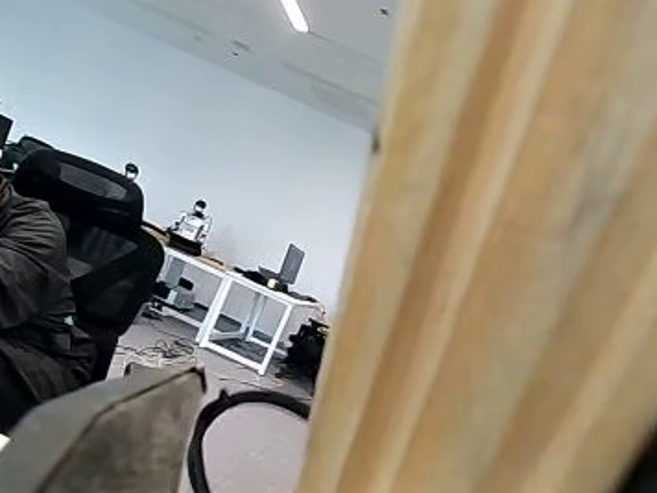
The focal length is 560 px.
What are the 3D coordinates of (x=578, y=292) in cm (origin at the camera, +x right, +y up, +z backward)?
(2.7, -0.5, -5.8)

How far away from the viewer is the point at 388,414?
0.071m

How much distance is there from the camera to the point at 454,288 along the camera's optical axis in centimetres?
6.6

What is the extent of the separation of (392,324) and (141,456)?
40mm

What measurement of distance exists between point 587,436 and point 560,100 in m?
0.039

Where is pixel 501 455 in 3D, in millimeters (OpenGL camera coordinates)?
(22, -26, -66)

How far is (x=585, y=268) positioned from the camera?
5.7cm

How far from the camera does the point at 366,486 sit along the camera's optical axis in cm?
7.5

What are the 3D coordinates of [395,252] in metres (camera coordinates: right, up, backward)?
(0.009, -0.001, -0.071)

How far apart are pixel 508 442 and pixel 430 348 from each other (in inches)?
0.60

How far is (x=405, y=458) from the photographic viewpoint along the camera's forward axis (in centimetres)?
7.1

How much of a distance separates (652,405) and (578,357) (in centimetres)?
1.2

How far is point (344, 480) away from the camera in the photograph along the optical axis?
0.076 m

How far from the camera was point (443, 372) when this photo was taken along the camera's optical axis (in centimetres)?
6.6

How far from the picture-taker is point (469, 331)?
65mm

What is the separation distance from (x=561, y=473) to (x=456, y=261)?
3.0 centimetres

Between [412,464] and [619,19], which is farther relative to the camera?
[412,464]

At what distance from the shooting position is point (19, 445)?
0.211ft
